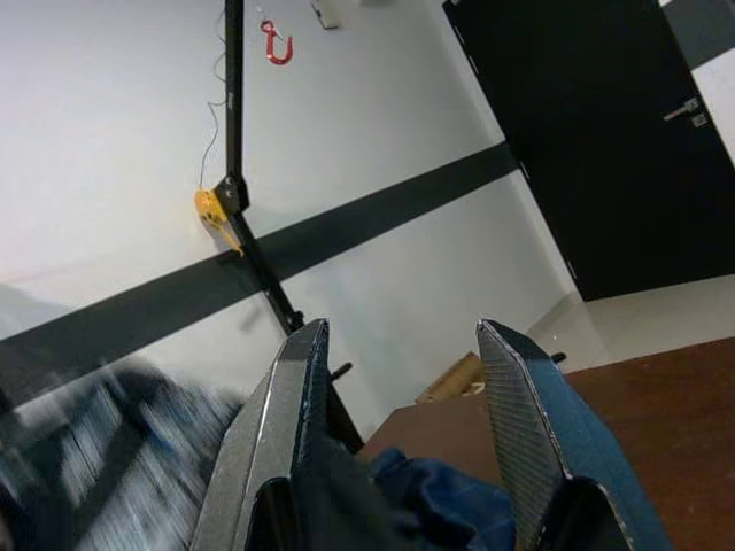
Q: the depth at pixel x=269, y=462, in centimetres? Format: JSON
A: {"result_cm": 7.0}
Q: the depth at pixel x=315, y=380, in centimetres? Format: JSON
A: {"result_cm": 9.0}
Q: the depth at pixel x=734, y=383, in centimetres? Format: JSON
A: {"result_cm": 39.3}
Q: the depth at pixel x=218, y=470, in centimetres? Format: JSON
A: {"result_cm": 7.4}
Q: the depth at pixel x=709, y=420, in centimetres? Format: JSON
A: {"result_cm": 36.5}
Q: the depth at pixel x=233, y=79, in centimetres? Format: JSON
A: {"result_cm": 134.6}
